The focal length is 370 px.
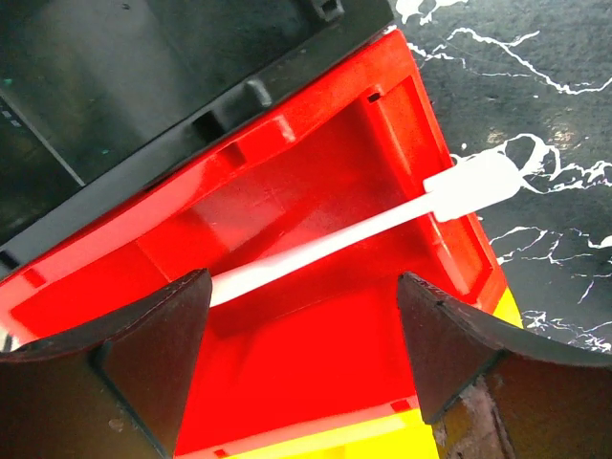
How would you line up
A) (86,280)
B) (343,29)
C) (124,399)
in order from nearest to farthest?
(124,399) → (343,29) → (86,280)

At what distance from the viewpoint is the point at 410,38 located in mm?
150

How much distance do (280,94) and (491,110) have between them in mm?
111

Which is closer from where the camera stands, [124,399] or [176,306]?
[124,399]

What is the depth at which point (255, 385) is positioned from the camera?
0.190m

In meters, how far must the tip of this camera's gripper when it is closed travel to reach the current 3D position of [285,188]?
0.056

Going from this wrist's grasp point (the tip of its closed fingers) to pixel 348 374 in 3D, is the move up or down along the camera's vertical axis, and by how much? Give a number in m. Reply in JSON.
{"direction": "down", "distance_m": 0.043}

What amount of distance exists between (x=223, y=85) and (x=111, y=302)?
116 millimetres

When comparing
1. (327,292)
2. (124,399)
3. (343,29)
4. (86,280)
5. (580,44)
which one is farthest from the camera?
(327,292)

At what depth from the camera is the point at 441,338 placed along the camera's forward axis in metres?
0.103

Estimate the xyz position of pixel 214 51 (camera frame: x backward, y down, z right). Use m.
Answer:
(-0.158, -0.078, -0.040)

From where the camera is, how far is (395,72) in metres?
0.118

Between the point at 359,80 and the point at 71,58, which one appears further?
the point at 71,58

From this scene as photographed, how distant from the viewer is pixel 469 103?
160 millimetres

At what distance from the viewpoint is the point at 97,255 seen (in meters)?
0.121

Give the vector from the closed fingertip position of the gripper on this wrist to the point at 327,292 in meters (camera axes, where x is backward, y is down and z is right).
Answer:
(-0.066, 0.015, 0.014)

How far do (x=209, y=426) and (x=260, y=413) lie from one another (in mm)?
30

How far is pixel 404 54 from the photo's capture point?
119mm

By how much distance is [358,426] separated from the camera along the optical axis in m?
0.153

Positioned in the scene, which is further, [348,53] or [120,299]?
[120,299]

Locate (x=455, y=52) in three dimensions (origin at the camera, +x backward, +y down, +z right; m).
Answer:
(-0.151, -0.074, 0.061)

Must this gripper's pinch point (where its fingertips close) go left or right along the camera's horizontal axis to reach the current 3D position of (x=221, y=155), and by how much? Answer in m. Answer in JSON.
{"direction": "left", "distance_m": 0.021}

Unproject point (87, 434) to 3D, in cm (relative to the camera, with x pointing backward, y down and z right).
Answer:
(-6.9, 3.8, -4.1)

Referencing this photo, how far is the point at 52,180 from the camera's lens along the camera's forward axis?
0.181m

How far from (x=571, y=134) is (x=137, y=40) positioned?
0.636ft

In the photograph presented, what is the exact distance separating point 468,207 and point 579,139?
3.14 inches

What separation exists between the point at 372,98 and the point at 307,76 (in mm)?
30
